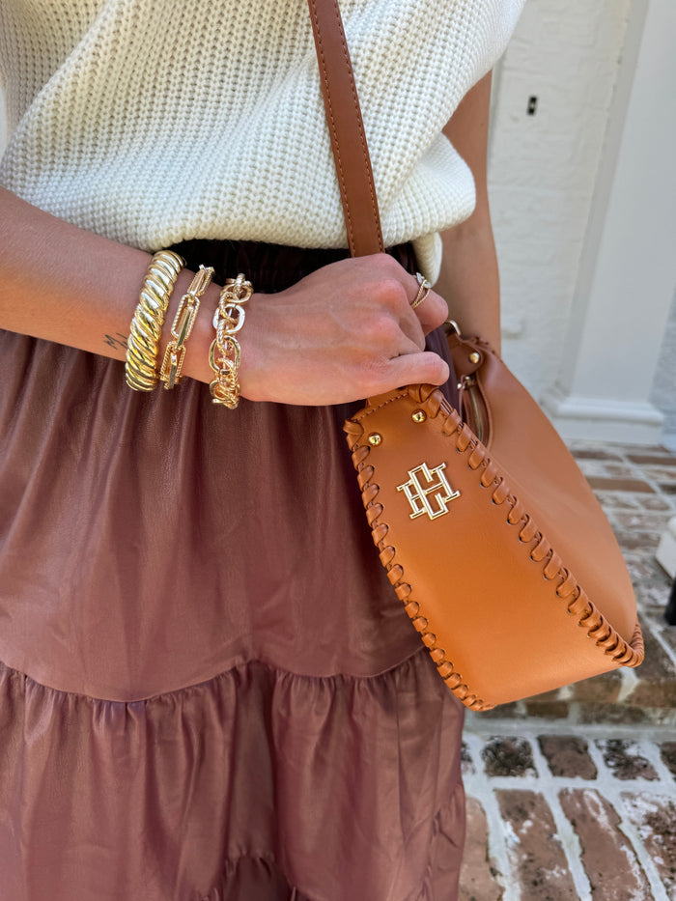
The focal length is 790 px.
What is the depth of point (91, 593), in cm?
40.8
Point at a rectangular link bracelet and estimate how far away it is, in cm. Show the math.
Location: (183, 327)
Endpoints: (165, 387), (203, 266)
Size in pixels = sqrt((203 - 165)^2 + (387 - 266)^2) = 127 px
Actual size ≈ 5.8 cm
Depth = focal length * actual size / size in pixels = 790 * 5.8 / 127 = 36.1 cm
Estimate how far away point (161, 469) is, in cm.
41.9
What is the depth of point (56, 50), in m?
0.406
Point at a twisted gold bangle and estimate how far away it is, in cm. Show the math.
Location: (151, 321)
Endpoints: (134, 390), (166, 250)
Size in pixels = sqrt((166 - 134)^2 + (390 - 250)^2) = 144 px
Actual size ≈ 6.5 cm
Depth = focal length * actual size / size in pixels = 790 * 6.5 / 144 = 35.7 cm
